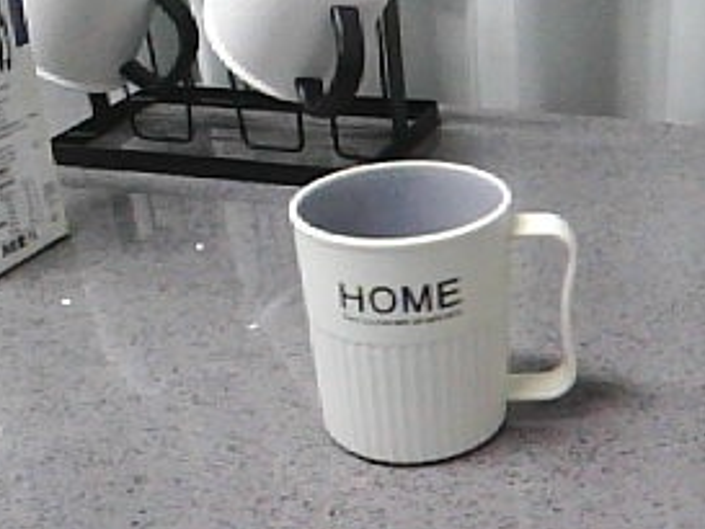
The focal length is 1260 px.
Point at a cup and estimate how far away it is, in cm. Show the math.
Pixel: (393, 380)
Edges: (421, 161), (468, 449)
Size in pixels = √((468 - 421)² + (449 - 161)²) = 292 px
Real size ≈ 10.9 cm
Depth = focal length × real size / size in pixels = 1260 × 10.9 / 292 = 47.0 cm
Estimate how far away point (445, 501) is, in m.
0.457
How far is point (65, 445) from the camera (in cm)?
51.4
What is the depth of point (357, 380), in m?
0.455
